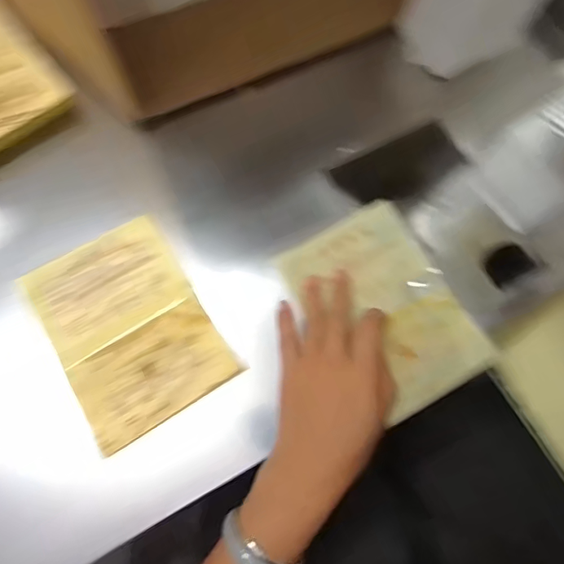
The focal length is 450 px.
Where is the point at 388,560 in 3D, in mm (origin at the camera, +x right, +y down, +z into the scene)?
(90, 234, 395)

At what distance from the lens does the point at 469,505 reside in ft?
1.65

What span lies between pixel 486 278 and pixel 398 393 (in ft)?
0.85

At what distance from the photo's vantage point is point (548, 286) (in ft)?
1.42

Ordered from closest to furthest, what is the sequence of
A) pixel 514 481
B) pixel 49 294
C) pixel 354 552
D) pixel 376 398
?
pixel 376 398
pixel 49 294
pixel 354 552
pixel 514 481

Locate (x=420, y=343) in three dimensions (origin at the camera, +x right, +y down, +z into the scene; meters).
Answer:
(0.112, 0.049, 0.373)

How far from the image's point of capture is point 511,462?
49.7 cm

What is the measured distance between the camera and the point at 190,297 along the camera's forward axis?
0.38 metres

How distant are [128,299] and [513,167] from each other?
332 mm

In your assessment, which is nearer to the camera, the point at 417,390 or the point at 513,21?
the point at 417,390

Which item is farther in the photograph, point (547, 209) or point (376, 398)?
point (547, 209)

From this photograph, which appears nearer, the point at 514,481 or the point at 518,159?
the point at 518,159

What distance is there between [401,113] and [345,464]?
456 mm

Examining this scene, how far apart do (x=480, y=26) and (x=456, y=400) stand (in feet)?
1.27

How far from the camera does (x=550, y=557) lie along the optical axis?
1.530ft

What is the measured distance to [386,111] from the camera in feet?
1.97

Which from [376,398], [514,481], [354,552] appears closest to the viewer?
[376,398]

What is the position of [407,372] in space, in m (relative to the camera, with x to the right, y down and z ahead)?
(0.100, 0.071, 0.367)

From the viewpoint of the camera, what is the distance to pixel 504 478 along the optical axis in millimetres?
498

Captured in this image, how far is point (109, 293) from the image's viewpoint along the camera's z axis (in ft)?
1.22

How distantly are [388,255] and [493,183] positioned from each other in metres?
0.11

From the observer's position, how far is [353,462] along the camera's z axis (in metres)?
0.30

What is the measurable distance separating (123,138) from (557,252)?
440 millimetres
